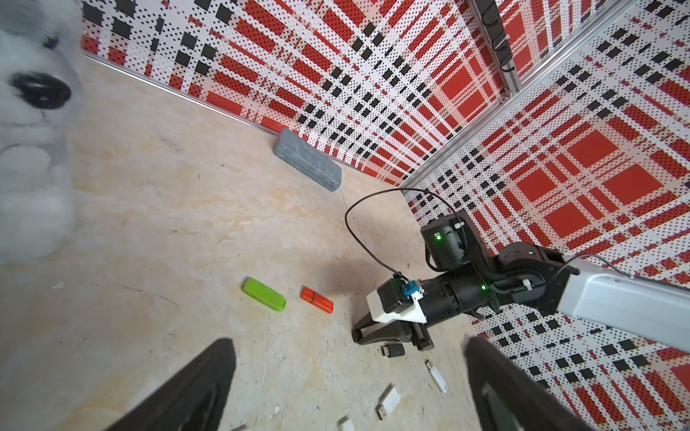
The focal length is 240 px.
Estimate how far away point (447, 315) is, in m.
0.34
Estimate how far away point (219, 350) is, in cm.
8.7
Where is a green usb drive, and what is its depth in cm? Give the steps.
Pixel: (255, 289)
Endpoints: (244, 283), (285, 306)
Span in pixels = sqrt((285 - 244)**2 + (306 - 283)**2) = 47 px
True span ~ 5.9 cm
Depth = focal length * true span / span in pixels = 240 * 5.9 / 47 = 30.1 cm
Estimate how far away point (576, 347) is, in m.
0.60
